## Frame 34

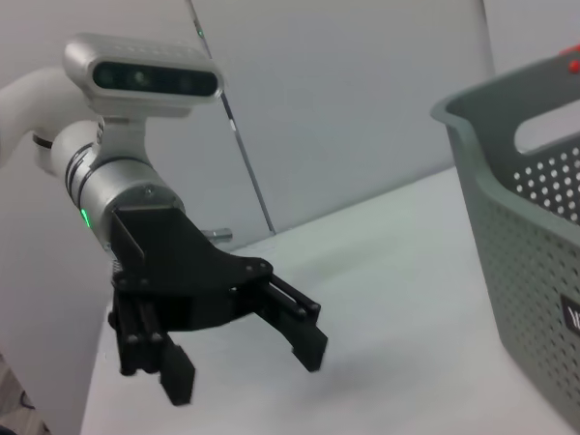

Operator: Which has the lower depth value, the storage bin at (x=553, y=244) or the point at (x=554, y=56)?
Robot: the storage bin at (x=553, y=244)
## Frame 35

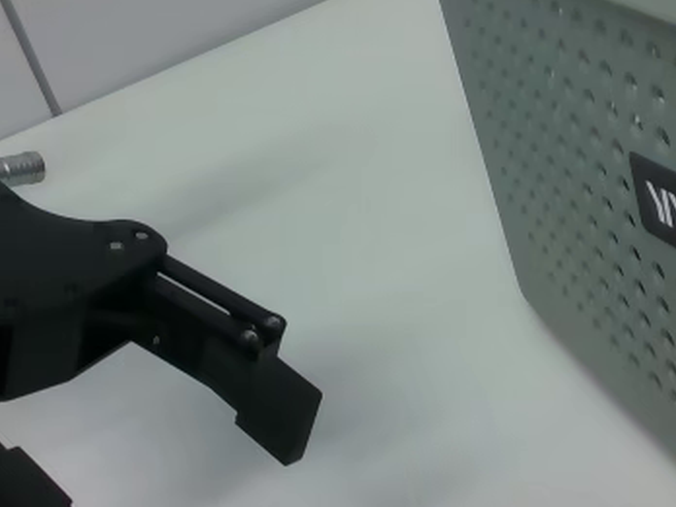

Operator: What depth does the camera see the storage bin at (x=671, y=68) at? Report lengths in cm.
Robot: 24.1 centimeters
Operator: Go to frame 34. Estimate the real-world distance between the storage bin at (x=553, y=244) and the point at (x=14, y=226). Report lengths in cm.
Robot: 63.5 centimeters
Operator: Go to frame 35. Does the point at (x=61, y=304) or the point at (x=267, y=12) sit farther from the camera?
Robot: the point at (x=267, y=12)
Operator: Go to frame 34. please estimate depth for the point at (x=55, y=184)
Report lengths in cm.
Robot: 71.5 centimeters
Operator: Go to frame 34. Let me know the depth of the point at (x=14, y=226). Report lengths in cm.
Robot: 72.3 centimeters
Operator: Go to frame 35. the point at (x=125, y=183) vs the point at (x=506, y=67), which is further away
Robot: the point at (x=125, y=183)
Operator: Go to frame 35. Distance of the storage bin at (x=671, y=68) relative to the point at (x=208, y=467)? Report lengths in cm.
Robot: 22.2 centimeters
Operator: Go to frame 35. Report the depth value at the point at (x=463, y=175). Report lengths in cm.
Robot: 51.6 centimeters
